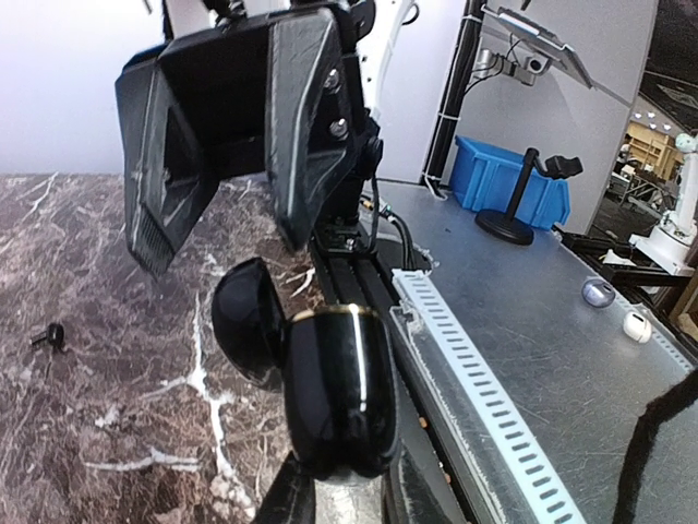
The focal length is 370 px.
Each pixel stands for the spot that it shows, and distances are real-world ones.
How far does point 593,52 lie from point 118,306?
1.318 metres

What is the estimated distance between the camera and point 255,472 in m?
0.190

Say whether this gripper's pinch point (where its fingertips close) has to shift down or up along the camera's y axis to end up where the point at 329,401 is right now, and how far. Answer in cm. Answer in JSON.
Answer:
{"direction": "up", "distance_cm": 3.1}

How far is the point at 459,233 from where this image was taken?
559 millimetres

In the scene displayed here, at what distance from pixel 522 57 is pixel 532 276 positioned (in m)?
0.555

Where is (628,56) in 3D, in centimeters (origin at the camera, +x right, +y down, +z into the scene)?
(98.1, -70.5, 87.1)

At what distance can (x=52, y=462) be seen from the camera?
0.152 m

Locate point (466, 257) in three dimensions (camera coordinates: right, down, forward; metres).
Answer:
(0.171, -0.009, 0.490)

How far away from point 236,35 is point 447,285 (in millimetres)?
354

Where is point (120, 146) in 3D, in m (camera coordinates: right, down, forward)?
(-0.394, -0.209, 0.569)

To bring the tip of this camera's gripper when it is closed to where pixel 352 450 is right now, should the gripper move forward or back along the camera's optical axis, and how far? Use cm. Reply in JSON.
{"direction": "back", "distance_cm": 3.5}

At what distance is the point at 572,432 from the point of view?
0.245 metres

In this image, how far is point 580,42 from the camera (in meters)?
0.819

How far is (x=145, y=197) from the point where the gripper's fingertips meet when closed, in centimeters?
9.4

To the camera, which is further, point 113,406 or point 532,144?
point 532,144

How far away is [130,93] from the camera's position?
0.354ft

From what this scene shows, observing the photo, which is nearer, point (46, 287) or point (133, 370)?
point (133, 370)

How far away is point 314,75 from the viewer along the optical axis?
102 mm

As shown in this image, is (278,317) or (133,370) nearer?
(278,317)

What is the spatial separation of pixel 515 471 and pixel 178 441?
0.727 ft

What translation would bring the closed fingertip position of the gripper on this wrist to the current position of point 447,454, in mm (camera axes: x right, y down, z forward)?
(70, 74, 130)

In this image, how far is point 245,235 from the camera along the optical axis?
431 millimetres

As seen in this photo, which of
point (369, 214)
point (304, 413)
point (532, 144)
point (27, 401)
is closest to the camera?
point (304, 413)

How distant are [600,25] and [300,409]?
4.377 feet

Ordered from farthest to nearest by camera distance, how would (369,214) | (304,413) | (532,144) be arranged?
(532,144), (369,214), (304,413)

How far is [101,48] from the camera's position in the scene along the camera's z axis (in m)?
0.472

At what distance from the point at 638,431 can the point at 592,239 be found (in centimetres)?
49.5
